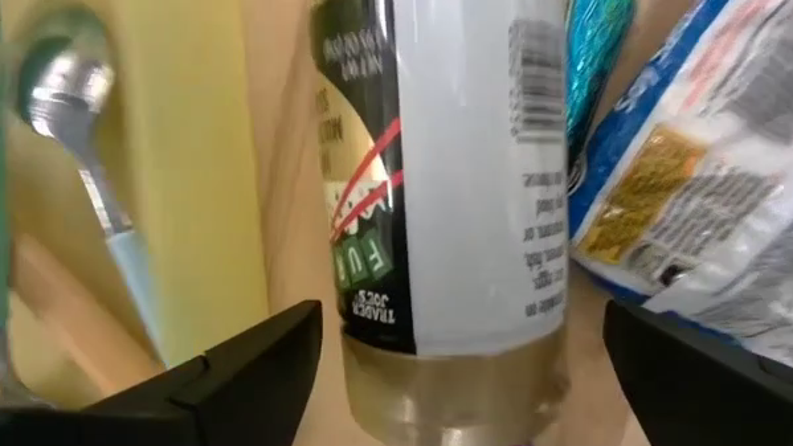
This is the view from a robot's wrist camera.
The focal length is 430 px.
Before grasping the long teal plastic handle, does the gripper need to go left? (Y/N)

Y

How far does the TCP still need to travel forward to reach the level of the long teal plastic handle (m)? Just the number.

0.021

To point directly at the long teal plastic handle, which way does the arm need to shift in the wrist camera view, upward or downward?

up

